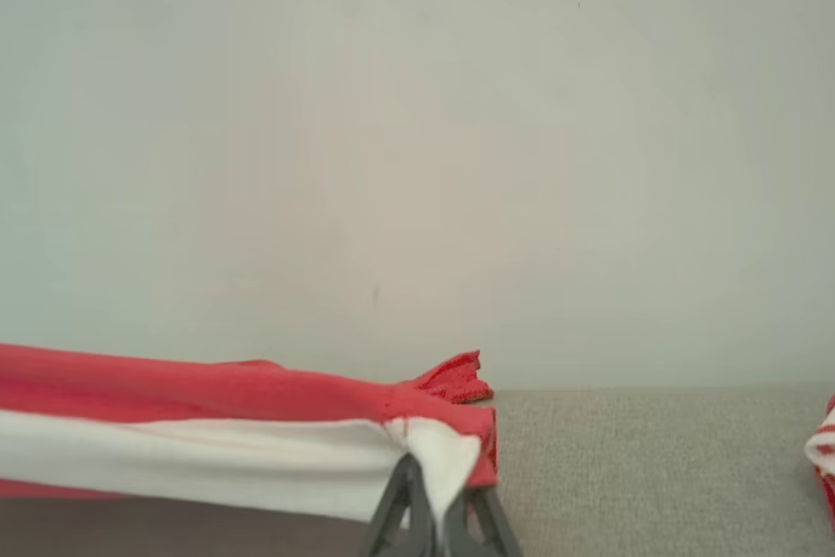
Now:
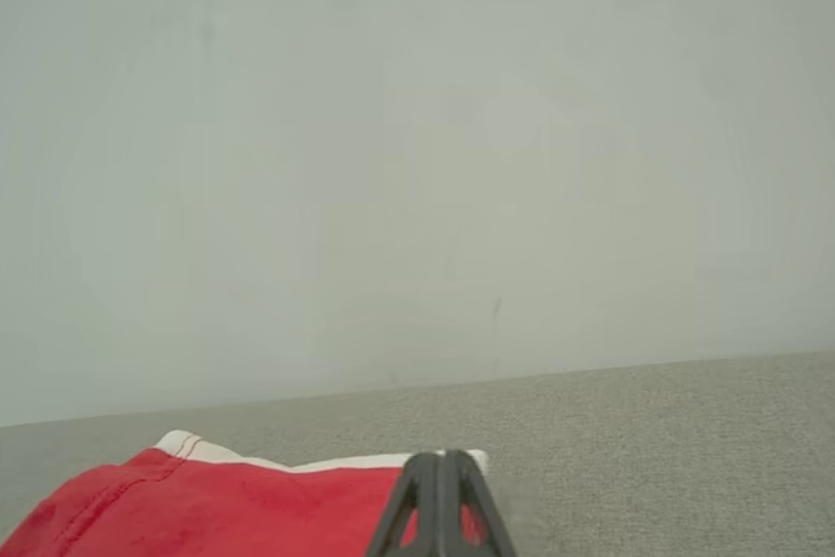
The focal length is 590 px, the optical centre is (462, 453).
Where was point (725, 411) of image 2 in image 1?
[545, 472]
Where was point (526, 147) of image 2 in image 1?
[389, 122]
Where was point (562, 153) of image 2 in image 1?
[430, 132]
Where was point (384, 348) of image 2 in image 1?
[248, 343]
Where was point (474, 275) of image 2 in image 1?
[340, 267]
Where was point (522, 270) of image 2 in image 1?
[392, 265]
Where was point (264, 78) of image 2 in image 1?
[86, 23]
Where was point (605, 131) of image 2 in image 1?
[478, 109]
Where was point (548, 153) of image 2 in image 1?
[414, 131]
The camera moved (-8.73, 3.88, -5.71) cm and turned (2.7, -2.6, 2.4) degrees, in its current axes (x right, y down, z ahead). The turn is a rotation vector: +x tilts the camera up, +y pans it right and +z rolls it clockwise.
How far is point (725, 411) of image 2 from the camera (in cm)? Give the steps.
In image 1: (545, 472)
Lens distortion: small
With the camera's turn undone = (545, 472) rotated by (-2.7, 2.6, -2.4) degrees = (574, 496)
Disparity in x = 574 - 725 = -151 px
Pixels from centre = 574 - 462 = 112 px
Depth = (focal length × move right - pixels from centre × move ahead) / disparity = (590 × (-8.73) - 112 × (-5.71)) / (-151) = (-5150.7 - (-639.52)) / (-151) = -4511.18 / (-151) = 29.9 cm
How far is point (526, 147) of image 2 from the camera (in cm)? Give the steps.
In image 1: (389, 122)
Lens distortion: small
With the camera's turn undone = (389, 122) rotated by (-2.7, 2.6, -2.4) degrees = (405, 162)
Disparity in x = 405 - 526 = -121 px
Pixels from centre = 405 - 462 = -57 px
Depth = (focal length × move right - pixels from centre × move ahead) / disparity = (590 × (-8.73) - (-57) × (-5.71)) / (-121) = (-5150.7 - 325.47) / (-121) = -5476.17 / (-121) = 45.3 cm
